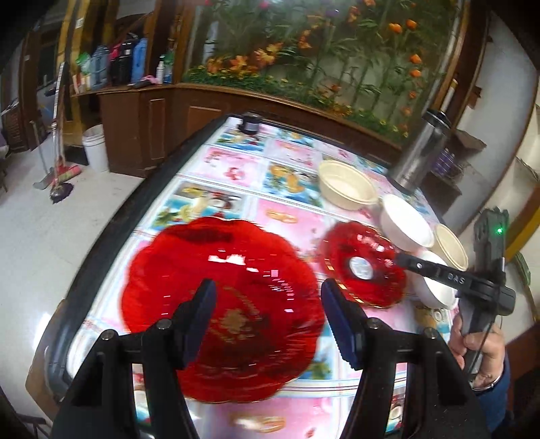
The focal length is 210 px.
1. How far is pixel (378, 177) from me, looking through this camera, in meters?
Around 0.604 meters
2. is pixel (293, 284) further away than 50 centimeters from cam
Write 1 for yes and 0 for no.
0
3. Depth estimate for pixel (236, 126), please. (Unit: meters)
Around 0.589 meters
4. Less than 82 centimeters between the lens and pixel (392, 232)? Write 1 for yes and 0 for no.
1
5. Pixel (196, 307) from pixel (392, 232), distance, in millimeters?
Around 396 millimeters
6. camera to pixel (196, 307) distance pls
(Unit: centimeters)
Around 8.8 centimeters
